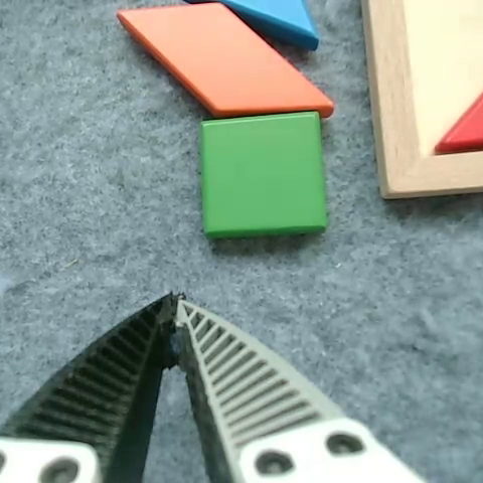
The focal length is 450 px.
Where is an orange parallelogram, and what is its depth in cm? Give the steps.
Location: (224, 58)
Endpoints: (194, 96), (253, 31)
Size in pixels = sqrt((253 - 194)**2 + (96 - 31)**2) = 88 px
True size ~ 2.6 cm
Depth = focal length * true size / size in pixels = 450 * 2.6 / 88 = 13.3 cm
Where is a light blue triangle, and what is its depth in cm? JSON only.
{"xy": [280, 15], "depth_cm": 13.6}
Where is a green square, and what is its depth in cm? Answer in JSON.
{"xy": [264, 174], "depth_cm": 13.0}
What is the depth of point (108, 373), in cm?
9.7
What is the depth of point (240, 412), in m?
0.085
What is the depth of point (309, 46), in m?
0.137
